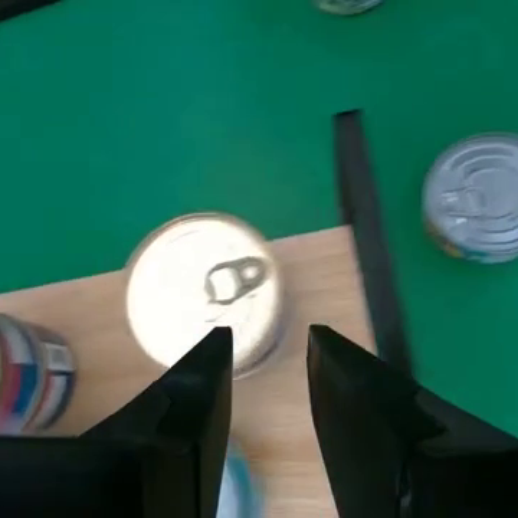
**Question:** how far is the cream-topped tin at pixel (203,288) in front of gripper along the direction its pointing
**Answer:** roughly 12.6 centimeters

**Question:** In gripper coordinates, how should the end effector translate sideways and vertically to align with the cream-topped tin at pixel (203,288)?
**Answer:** 2.5 centimeters to the left and 3.9 centimeters down

